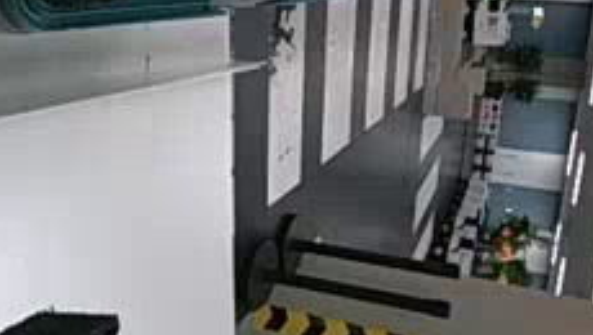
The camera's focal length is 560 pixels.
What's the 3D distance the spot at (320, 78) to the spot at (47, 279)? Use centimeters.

277.3 cm

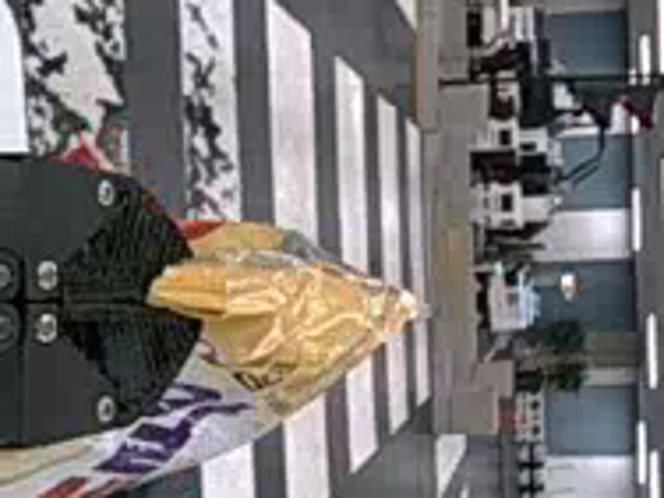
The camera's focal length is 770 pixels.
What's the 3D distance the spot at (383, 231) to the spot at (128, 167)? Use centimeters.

297.3 cm

